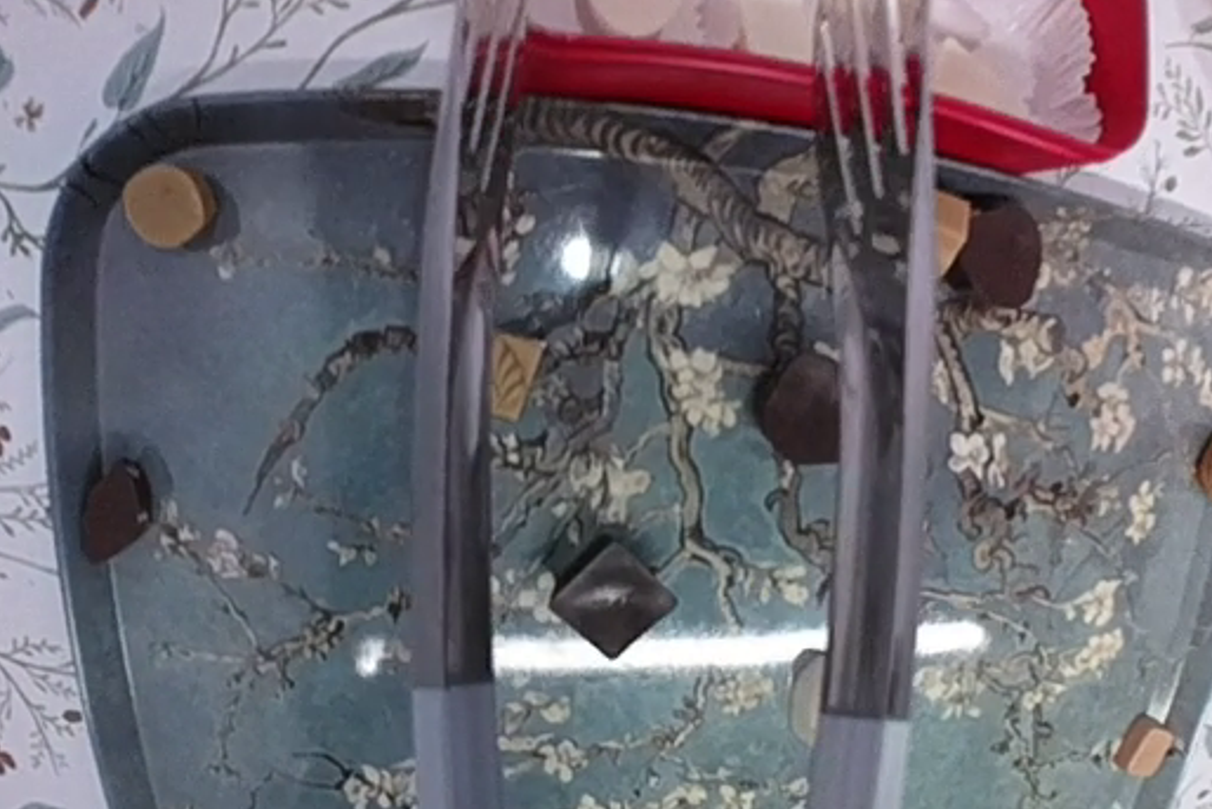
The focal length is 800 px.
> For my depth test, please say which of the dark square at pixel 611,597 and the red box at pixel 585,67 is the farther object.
dark square
